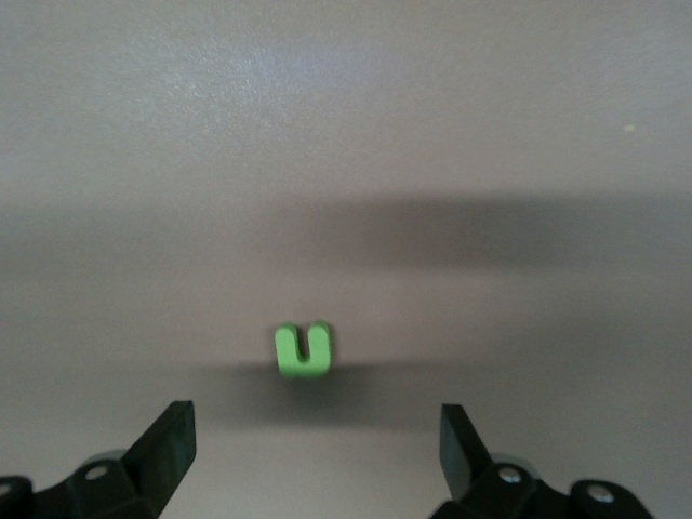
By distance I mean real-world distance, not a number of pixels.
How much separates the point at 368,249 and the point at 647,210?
0.379 feet

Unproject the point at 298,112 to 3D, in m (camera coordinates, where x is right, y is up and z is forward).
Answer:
(-0.020, 0.059, 0.167)

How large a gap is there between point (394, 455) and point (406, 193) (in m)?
0.127

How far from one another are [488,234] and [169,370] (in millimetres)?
158

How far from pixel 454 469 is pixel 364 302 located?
0.254ft

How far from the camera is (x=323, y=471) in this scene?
0.207 m

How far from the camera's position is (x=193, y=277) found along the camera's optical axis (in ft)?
0.607

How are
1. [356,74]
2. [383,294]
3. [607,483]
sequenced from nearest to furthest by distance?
[607,483], [356,74], [383,294]

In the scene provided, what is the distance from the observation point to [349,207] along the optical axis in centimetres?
17.5

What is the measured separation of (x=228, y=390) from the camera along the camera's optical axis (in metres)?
0.198

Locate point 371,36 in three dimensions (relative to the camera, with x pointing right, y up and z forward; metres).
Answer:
(0.009, 0.086, 0.159)

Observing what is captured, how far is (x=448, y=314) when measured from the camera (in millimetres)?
184

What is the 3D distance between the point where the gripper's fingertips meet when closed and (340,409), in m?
0.037

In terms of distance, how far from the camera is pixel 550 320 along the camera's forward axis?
183mm

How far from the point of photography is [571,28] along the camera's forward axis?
155 mm

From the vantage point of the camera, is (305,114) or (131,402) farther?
(131,402)

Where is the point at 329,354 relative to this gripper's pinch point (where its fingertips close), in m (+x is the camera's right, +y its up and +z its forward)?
(0.002, 0.019, 0.020)

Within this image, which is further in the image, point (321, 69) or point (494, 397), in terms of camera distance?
point (494, 397)

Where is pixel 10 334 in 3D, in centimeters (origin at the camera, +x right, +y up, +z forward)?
(-16.0, -3.5, 19.6)

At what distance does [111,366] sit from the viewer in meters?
0.197

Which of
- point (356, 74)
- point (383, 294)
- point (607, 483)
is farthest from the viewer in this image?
point (383, 294)

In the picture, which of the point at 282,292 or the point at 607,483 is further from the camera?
the point at 282,292

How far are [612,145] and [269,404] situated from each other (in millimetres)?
186

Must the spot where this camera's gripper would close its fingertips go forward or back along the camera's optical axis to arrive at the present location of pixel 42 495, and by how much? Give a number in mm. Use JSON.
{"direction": "back", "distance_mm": 59}

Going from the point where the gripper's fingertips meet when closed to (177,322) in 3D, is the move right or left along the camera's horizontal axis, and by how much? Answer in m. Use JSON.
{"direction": "left", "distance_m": 0.067}

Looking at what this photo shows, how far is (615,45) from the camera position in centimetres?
15.6

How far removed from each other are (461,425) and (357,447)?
89 millimetres
